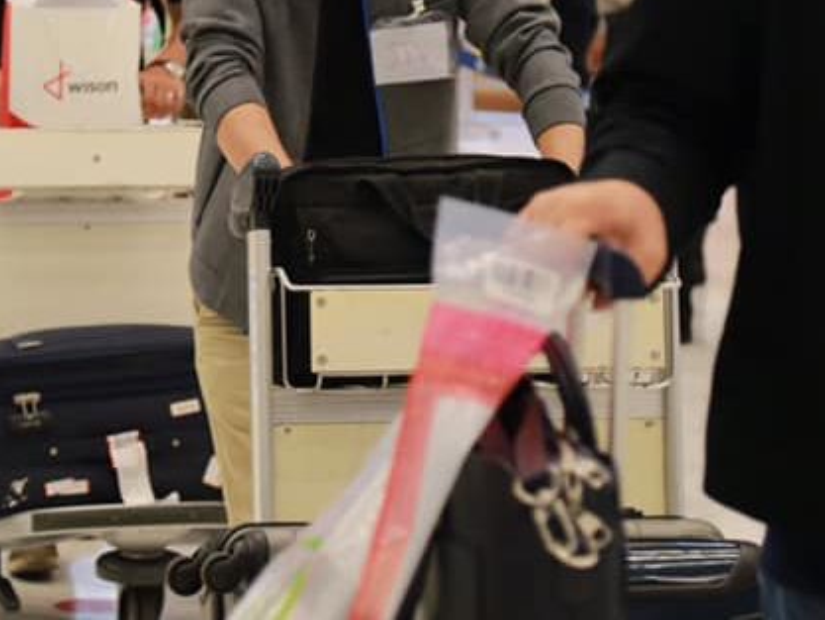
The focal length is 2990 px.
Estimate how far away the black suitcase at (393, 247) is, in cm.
366.2
